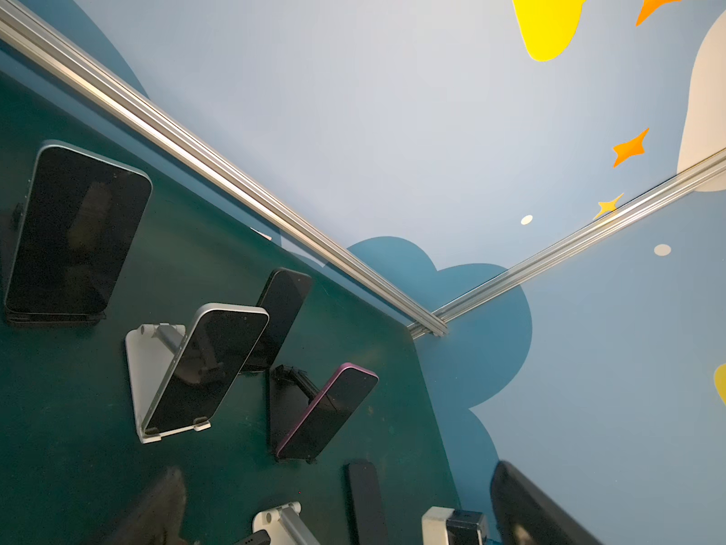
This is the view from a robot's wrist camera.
Input: What distance is the point at <383, 360> from the camera at?
(A) 37.0 centimeters
(B) 70.3 centimeters
Output: B
Input: quick check: the point at <268, 58> or the point at <386, 353> closer to cam?
(A) the point at <268, 58>
(B) the point at <386, 353>
Output: A
Input: Which one is more distant from the lens: the point at <434, 445> or the point at <157, 147>?
(A) the point at <157, 147>
(B) the point at <434, 445>
Output: B
Input: From the camera, how far is the point at <448, 229>?
(A) 69.6 centimeters
(B) 7.9 centimeters
(C) 33.7 centimeters
(D) 16.3 centimeters
Output: A
Input: What distance separates the point at <383, 360> from the point at <268, 58>?
(A) 82.9 centimeters
(B) 56.3 centimeters
Output: B
